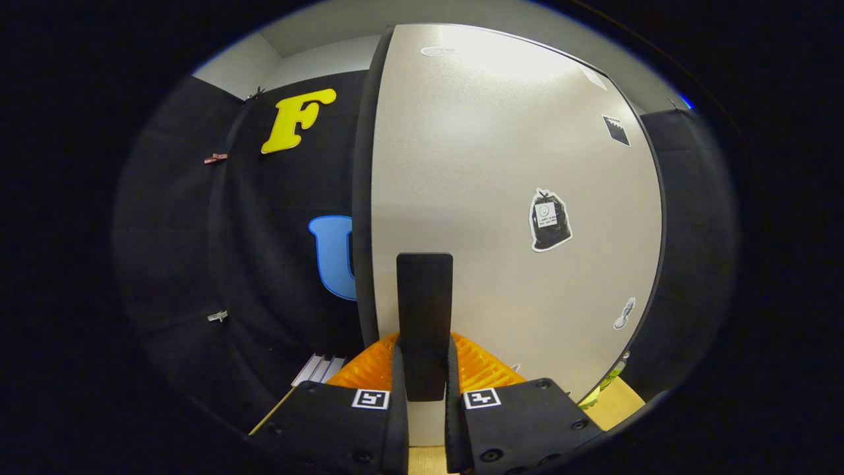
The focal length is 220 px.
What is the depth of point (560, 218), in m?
0.147
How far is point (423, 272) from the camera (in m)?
0.114
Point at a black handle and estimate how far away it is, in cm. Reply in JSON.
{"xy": [425, 317], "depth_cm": 11.7}
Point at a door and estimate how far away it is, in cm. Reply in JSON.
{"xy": [501, 198], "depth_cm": 14.5}
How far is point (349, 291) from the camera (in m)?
0.539
